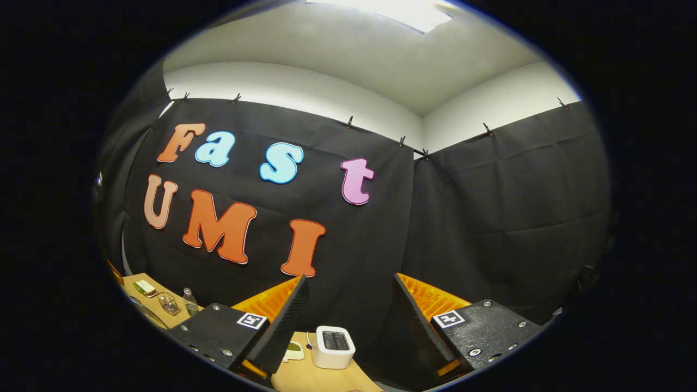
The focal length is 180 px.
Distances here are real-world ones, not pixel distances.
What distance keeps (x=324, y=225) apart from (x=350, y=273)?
328 mm

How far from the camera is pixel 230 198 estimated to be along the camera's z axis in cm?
69.8

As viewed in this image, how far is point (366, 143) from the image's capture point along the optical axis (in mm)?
1144

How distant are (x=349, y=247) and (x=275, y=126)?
92.1 centimetres

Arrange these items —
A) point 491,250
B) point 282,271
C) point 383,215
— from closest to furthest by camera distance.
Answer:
point 491,250 < point 282,271 < point 383,215

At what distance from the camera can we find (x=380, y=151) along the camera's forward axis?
116.7 cm

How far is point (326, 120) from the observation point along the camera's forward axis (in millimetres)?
1092

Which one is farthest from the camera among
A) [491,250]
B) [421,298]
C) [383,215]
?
[383,215]

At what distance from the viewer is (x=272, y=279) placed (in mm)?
713

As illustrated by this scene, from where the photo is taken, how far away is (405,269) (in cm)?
94.8

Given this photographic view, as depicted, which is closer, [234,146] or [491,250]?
[491,250]

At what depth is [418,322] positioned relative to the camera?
77 mm

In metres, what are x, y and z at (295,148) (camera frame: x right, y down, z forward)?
(-0.306, -0.333, 0.915)

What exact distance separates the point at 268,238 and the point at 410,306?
2.582 ft

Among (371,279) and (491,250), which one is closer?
(491,250)

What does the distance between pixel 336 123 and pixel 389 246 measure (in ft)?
3.257

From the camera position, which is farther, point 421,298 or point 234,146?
point 234,146

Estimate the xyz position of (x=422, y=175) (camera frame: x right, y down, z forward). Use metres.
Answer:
(0.527, -0.202, 1.174)

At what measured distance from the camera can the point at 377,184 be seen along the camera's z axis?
106.6 cm

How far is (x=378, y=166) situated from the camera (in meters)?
1.113

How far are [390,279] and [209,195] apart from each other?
1.112 metres

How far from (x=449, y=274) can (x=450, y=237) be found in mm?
218

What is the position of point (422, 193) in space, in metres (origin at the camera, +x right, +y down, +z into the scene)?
(0.491, -0.050, 1.095)
